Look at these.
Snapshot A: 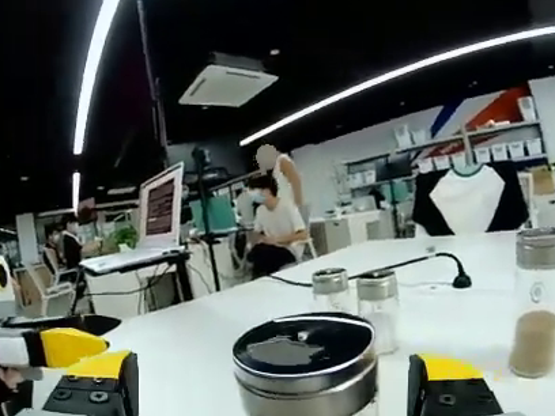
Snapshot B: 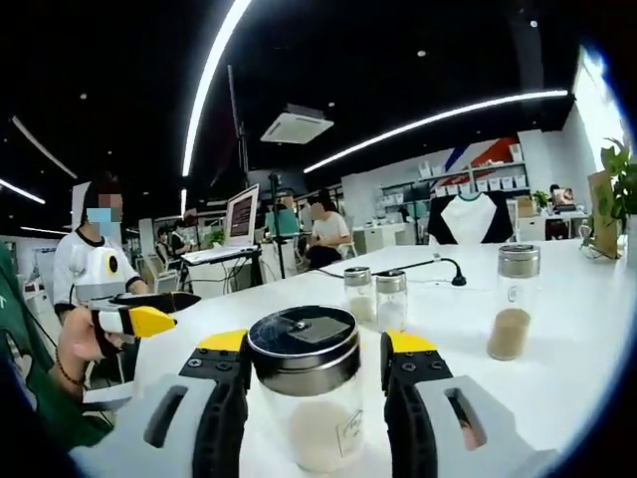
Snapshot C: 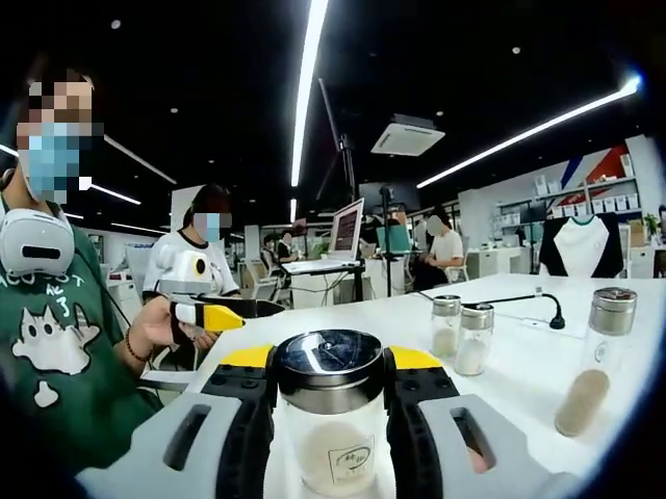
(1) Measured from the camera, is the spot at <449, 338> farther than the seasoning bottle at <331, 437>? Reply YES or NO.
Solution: YES
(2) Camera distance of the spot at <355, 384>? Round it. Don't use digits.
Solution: eight centimetres
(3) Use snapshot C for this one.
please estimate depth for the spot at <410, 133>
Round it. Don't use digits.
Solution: two hundred sixty-four centimetres
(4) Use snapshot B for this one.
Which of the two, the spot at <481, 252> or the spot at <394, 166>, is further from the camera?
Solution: the spot at <394, 166>
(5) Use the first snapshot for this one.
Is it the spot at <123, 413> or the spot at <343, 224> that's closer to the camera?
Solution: the spot at <123, 413>
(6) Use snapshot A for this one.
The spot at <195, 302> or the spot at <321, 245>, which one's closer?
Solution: the spot at <195, 302>
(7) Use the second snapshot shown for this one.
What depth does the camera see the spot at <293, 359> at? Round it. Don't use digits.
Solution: seven centimetres
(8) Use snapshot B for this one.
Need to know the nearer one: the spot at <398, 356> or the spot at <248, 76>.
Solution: the spot at <398, 356>
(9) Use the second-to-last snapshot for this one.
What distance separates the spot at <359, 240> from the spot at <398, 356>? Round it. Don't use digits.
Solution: three hundred sixty-four centimetres
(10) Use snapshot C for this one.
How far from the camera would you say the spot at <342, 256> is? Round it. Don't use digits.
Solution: ninety-two centimetres
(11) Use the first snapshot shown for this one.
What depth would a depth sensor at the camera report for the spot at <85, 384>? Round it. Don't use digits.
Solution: seven centimetres
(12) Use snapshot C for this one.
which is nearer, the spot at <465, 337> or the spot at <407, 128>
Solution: the spot at <465, 337>
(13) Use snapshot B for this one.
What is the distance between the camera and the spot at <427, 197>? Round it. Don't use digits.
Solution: three hundred thirty-nine centimetres
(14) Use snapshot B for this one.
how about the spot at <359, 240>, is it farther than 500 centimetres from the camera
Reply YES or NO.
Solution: NO
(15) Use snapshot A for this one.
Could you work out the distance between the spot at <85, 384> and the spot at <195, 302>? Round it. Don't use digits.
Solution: fifty-eight centimetres
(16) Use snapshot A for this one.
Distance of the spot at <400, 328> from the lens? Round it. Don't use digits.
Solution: thirty-two centimetres
